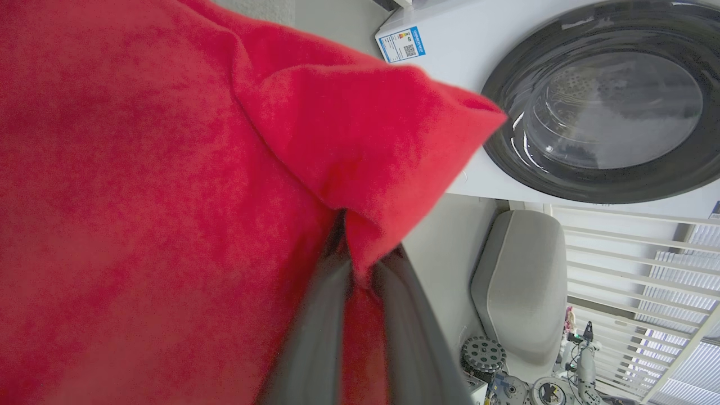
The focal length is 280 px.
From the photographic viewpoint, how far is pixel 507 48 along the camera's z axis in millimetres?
476

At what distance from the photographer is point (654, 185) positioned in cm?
49.1

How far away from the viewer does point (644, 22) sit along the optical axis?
1.155ft

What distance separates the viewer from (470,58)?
52.7 centimetres
